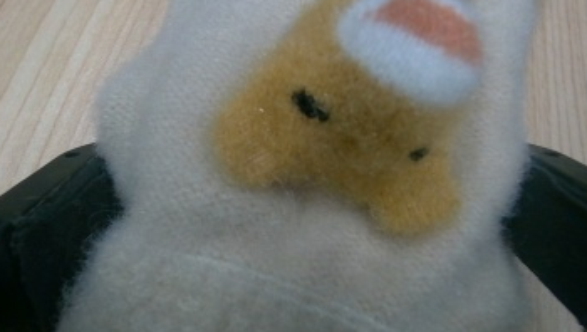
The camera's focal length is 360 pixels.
point column 17, row 104 depth value ... 10.2 cm.
further back: point column 586, row 25 or point column 41, row 141 ... Point column 586, row 25.
camera-to-point column 64, row 49 distance ... 11.0 cm.
real distance point column 41, row 141 to point column 17, row 104 ... 1.6 cm.
point column 51, row 91 distance from lens ... 10.4 cm.
direct distance point column 535, row 141–point column 586, row 25 ... 5.0 cm.
